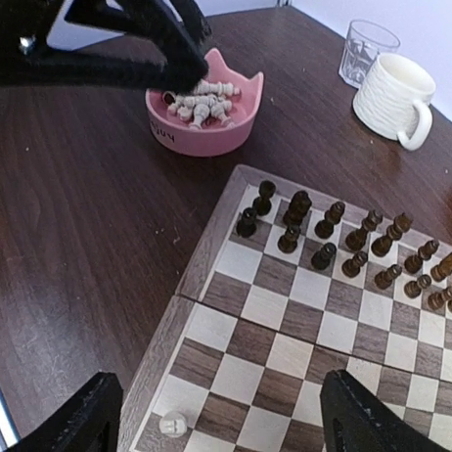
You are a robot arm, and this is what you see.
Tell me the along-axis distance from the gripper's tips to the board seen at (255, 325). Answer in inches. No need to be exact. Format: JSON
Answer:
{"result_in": 5}
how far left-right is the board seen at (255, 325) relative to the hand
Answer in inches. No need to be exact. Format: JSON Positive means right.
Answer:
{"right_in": 1}
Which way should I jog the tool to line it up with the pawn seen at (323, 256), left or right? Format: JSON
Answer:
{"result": "right"}
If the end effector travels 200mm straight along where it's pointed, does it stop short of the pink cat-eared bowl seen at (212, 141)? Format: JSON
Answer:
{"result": true}
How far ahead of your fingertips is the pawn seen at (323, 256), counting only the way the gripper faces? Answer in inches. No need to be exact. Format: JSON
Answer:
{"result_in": 6}
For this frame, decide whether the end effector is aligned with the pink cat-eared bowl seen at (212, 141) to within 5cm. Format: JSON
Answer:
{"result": true}
